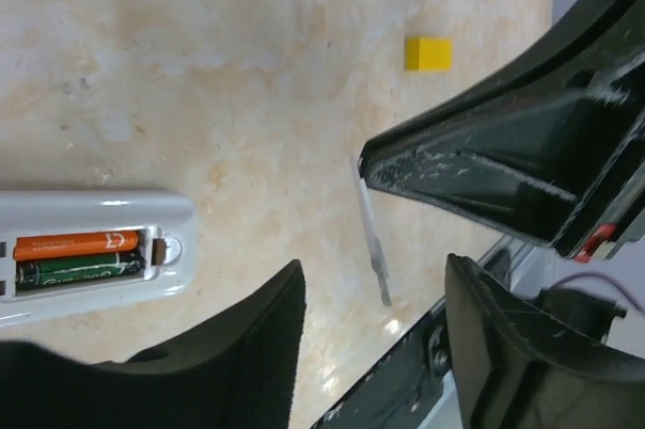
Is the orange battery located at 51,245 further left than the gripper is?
yep
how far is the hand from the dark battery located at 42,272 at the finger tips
Around 12.5 cm to the dark battery located at 42,272.
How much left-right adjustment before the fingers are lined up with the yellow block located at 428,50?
Looks like 3.6 cm to the right.
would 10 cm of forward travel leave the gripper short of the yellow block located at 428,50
yep
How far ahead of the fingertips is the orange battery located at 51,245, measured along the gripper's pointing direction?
It's 1.5 cm.
